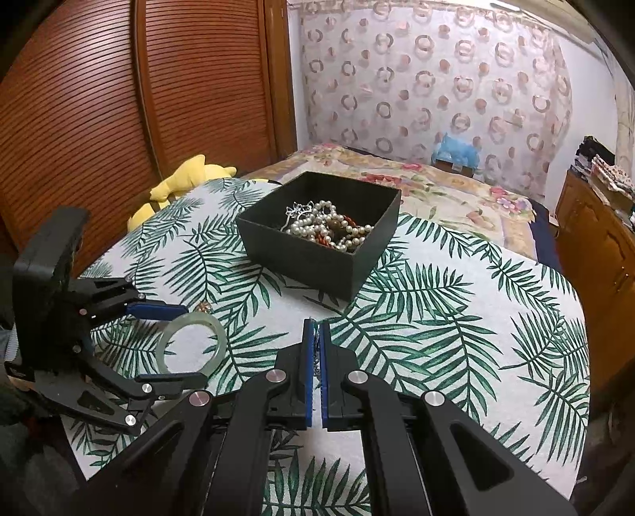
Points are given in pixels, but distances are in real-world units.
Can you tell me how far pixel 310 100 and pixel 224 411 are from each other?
243.7 cm

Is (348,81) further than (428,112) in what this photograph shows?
Yes

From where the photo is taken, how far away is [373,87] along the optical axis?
1.55 metres

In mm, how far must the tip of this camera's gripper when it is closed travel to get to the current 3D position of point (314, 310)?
83

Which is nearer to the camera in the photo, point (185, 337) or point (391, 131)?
point (185, 337)

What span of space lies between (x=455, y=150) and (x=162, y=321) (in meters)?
2.02

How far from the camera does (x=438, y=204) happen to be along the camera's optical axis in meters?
0.91

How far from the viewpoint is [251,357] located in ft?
0.59

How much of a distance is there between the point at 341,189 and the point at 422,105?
6.028 ft

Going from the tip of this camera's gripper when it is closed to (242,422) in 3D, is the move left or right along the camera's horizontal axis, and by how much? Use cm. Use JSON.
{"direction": "left", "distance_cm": 2.2}

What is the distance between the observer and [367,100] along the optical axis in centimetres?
165.3

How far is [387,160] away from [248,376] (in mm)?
1399

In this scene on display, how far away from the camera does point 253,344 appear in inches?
7.47

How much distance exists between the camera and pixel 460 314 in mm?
192

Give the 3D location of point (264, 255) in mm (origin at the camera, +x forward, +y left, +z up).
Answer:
(241, 52, 12)

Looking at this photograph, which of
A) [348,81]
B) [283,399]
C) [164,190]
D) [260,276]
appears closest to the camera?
[283,399]

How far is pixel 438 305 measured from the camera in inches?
7.93

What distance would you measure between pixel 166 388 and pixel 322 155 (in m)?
1.37

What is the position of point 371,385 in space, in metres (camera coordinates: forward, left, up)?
(0.074, -0.018, -0.039)

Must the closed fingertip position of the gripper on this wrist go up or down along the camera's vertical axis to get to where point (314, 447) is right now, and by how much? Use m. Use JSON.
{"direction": "down", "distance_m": 0.080}

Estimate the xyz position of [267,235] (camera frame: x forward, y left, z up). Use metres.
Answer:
(0.215, 0.044, 0.029)

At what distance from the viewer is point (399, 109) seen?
158.0 centimetres

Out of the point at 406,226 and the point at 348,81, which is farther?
the point at 348,81

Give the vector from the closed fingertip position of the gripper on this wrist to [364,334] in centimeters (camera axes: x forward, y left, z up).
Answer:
(6.1, -3.8, -1.7)

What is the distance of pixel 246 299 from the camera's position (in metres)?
0.23

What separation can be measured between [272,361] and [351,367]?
0.352ft

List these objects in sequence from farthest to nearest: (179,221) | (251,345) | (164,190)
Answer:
(164,190), (179,221), (251,345)
